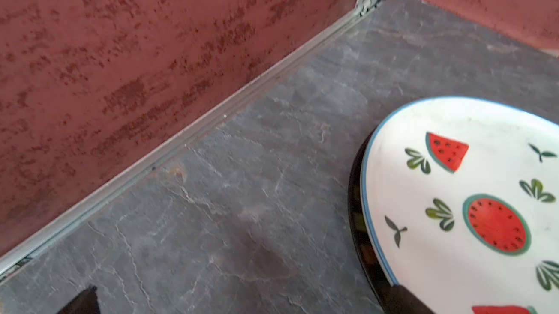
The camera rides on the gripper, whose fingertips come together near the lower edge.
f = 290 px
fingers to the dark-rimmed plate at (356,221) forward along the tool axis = 3.5 inches.
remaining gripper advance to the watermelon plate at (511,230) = 3.2 inches.
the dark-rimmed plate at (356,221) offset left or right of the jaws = Right: 3.1 inches.
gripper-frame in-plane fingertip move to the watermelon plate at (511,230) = Right: 7.0 inches and down: 1.9 inches.
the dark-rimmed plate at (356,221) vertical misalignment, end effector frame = Down: 1.9 inches.
